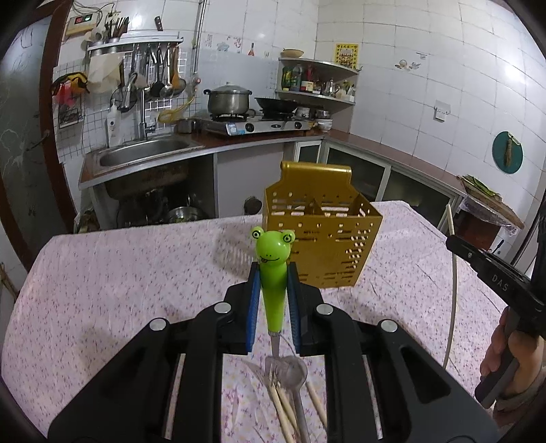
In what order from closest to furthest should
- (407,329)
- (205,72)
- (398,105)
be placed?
(407,329)
(205,72)
(398,105)

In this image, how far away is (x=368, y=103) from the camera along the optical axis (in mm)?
1590

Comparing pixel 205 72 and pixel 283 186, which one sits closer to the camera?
pixel 283 186

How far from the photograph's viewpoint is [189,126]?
115.3 cm

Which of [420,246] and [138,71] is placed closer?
[420,246]

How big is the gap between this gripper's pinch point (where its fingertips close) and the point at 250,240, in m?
0.256

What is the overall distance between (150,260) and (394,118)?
1.967m

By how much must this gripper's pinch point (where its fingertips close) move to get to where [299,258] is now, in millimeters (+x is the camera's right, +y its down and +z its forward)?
(35, 17, 136)

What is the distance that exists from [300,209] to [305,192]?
29 mm

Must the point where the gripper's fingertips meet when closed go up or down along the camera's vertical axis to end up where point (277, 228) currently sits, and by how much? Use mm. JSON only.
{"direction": "up", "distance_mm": 22}

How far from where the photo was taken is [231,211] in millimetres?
1215

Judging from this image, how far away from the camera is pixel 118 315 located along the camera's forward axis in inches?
8.20

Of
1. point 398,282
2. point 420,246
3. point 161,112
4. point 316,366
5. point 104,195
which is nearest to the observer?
point 316,366

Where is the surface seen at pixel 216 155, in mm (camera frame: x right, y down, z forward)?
(-260, -284, 919)

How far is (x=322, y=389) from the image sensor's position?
0.171 m

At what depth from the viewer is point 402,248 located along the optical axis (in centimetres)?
39.4

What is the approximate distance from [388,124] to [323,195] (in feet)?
5.739

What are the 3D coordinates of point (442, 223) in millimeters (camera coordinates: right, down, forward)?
(1082, 41, 1025)

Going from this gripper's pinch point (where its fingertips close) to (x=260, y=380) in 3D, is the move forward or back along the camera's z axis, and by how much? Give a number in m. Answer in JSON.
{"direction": "forward", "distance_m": 0.049}

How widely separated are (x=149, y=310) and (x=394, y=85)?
2.091 metres

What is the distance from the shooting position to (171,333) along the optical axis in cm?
6.1

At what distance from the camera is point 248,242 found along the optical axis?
1.243ft

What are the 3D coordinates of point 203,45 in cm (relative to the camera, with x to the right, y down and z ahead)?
(-46.3, -115.8, 101.0)

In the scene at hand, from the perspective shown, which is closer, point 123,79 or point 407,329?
point 407,329

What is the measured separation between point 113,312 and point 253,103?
168.8 cm

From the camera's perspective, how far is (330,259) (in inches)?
10.80

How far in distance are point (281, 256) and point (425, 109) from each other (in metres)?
1.930
